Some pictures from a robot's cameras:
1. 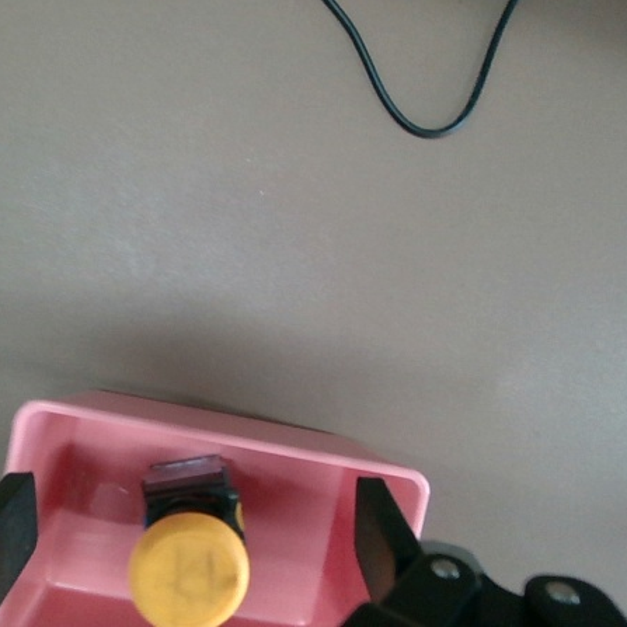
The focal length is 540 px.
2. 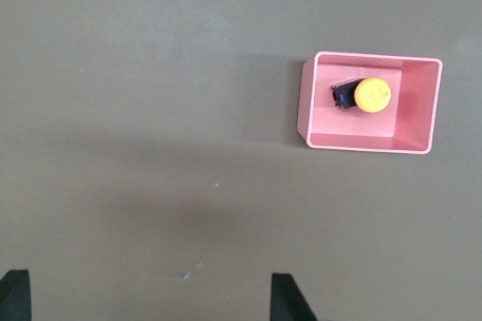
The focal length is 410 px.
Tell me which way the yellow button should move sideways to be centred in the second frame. Left.
